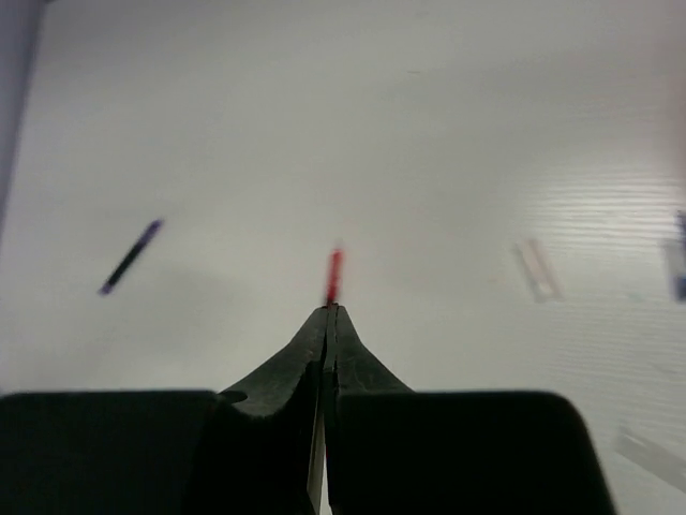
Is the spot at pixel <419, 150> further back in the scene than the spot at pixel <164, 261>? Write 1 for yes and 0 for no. 0
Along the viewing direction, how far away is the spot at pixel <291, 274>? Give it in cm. 36.4
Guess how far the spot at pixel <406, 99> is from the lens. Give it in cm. 33.6
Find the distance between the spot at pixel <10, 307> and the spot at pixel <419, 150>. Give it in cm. 58.8
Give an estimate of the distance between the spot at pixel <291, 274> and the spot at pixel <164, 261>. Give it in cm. 16.2
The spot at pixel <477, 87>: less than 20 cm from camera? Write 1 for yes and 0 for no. 0
